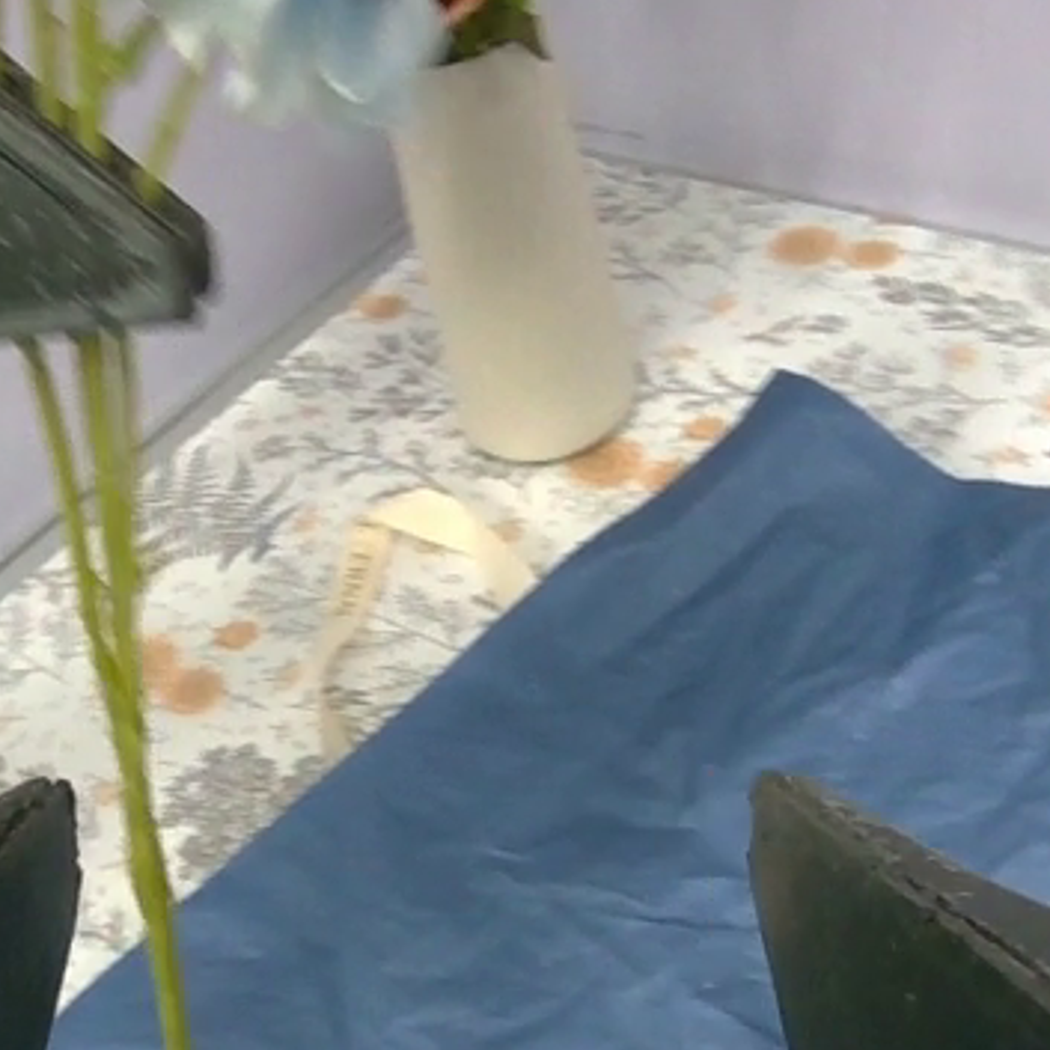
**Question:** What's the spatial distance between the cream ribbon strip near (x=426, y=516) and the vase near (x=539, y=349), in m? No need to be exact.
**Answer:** 0.10m

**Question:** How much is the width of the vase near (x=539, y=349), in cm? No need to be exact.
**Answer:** 9cm

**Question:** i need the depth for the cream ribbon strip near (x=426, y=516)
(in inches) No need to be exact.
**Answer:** 26in

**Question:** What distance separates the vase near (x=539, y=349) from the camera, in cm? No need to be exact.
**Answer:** 63cm

